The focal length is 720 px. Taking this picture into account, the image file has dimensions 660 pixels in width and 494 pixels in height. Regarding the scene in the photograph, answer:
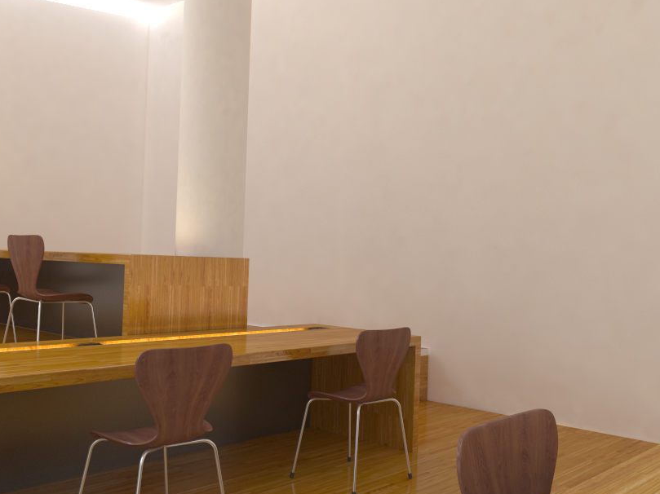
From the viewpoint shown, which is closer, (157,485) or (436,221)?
(157,485)

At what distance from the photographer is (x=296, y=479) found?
3239 millimetres

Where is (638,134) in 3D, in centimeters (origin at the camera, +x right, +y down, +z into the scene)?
(183, -67, 436)

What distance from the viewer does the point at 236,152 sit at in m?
4.43

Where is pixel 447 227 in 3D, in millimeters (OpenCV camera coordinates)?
(837, -137, 5201)

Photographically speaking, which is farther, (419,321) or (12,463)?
(419,321)

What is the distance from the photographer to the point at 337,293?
5.85 metres

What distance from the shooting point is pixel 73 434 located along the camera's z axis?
3.11m

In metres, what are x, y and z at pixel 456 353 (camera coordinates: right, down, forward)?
(0.88, 0.75, 5.12)

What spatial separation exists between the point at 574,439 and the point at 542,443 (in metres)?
2.98

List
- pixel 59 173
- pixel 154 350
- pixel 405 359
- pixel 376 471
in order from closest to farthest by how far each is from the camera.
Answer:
pixel 154 350 → pixel 376 471 → pixel 405 359 → pixel 59 173

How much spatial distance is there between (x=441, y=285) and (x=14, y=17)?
466 cm

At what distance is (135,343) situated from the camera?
3.06m

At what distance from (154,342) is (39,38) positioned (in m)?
4.84

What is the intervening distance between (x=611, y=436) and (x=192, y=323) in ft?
8.41

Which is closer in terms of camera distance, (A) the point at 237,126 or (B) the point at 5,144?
(A) the point at 237,126

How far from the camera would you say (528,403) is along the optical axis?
4756mm

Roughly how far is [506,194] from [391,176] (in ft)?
3.19

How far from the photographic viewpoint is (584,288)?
4541mm

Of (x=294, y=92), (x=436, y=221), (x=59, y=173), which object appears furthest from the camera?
(x=59, y=173)

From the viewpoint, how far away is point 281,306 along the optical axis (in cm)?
627

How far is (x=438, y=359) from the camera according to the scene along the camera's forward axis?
5.21 metres

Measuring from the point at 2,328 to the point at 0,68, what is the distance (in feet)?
8.39
